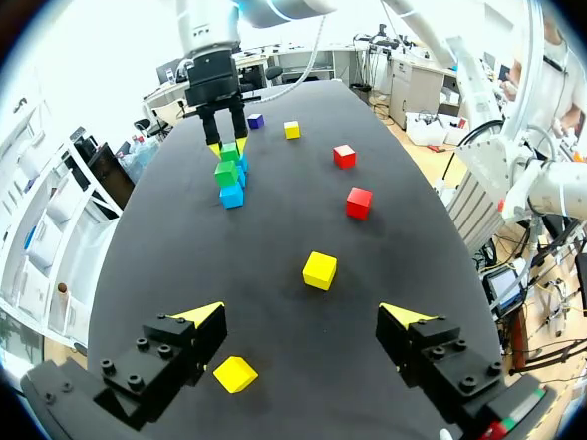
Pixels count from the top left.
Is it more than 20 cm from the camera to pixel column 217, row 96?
Yes.
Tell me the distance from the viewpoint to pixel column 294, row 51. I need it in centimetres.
Pixel column 294, row 51 sits about 189.8 cm away.
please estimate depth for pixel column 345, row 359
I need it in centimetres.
I'd estimate 18.5 cm.
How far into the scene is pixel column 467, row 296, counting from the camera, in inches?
Looks like 7.6 in.
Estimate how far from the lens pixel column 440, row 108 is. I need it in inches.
63.0 in or so.
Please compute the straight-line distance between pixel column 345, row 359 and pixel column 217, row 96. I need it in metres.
About 0.372 m apart.
